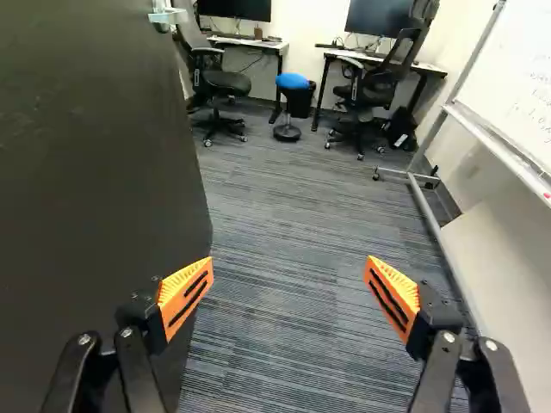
Prompt: What's the length of the vector from the blue-topped stool located at [291, 81] to the spot at [74, 181]?
1. 78.4 inches
2. 148.8 inches
Response: 1

Prompt: Could you work out the distance between the dark door located at [86, 172] and the spot at [338, 73]?
1. 63.5 inches
2. 34.0 inches
3. 118.9 inches
Response: 3

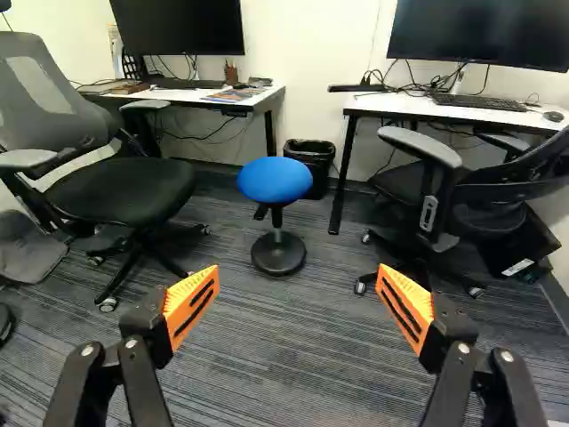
Prompt: What's the length of the vector from the black chair located at [497, 188] to the blue stool located at [275, 180]?
1. 13.6 inches
2. 19.1 inches
3. 37.9 inches
4. 26.9 inches
Response: 4

Prompt: Could you work out the distance between the spot at [244, 354] and the spot at [214, 150]?
1. 703.9 inches
2. 67.1 inches
3. 321.5 inches
4. 146.9 inches
Response: 2

